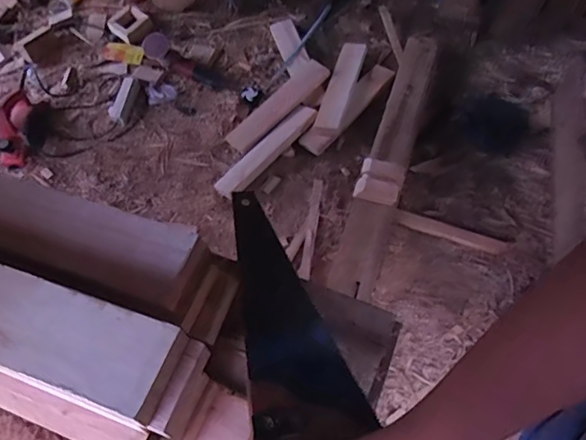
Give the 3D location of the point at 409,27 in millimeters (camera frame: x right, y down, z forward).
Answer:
(474, -780, 2105)

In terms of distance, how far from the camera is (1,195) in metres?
0.576

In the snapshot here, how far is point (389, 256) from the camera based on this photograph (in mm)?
1428

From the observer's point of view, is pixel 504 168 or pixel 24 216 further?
pixel 504 168

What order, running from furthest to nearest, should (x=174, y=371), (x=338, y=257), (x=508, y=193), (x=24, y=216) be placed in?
1. (x=508, y=193)
2. (x=338, y=257)
3. (x=24, y=216)
4. (x=174, y=371)

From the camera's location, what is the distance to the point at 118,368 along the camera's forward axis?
423mm

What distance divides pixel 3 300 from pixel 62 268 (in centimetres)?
7.8

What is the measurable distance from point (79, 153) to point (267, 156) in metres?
0.606

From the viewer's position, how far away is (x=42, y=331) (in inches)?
17.51

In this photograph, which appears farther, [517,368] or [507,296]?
[507,296]

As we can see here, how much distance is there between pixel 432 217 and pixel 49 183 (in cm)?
116.3

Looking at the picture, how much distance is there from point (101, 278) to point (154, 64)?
1.430 meters

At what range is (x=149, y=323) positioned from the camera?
0.441 meters

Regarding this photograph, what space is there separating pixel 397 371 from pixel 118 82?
51.28 inches

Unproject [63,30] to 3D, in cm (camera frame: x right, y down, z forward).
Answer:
(-84.1, -69.6, 190.0)

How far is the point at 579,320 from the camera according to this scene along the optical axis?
351mm

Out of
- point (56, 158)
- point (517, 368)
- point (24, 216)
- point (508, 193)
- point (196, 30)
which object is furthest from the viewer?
point (196, 30)

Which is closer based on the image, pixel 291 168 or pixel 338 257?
pixel 338 257

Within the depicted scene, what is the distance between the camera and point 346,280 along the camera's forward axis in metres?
1.317

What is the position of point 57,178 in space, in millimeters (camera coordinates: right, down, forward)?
(-729, -128, 1605)

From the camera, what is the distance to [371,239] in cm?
138.7

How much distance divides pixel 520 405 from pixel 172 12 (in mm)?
1910

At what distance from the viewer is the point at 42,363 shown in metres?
0.429
